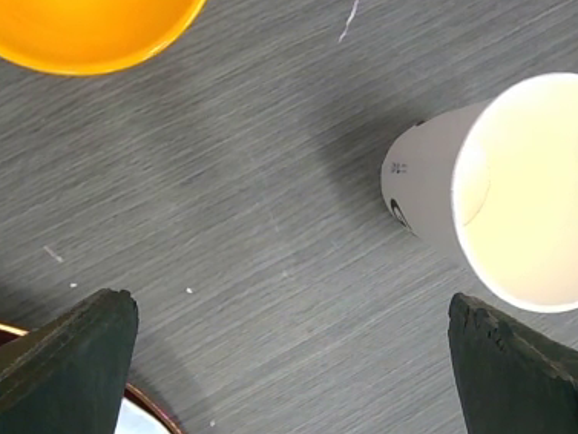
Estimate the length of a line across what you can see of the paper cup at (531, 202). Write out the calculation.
Actual size ≈ 8.5 cm
Edge pixels: (491, 102), (574, 307)
Size in the image = √((574 − 491)² + (307 − 102)²) = 221 px
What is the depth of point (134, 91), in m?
0.286
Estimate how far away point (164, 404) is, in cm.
31.0
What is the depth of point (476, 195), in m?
0.326
